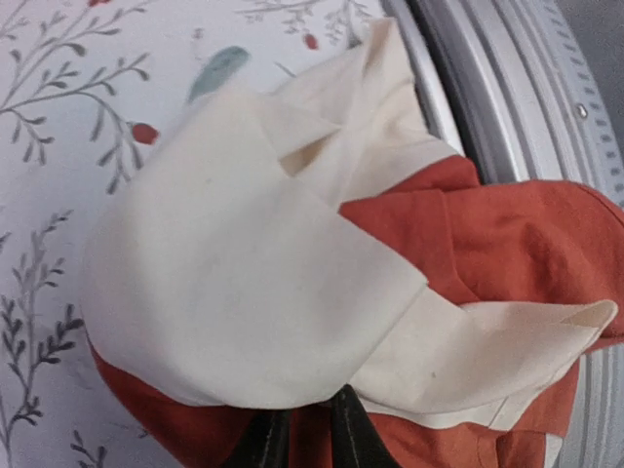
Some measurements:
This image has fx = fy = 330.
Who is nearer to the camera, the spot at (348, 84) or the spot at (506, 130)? The spot at (348, 84).
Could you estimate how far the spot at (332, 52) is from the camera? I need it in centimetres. 11.5cm.
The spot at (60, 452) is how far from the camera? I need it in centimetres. 7.6cm.
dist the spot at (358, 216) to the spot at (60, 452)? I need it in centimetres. 13.4cm.
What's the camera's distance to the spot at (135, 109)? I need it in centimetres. 9.7cm.
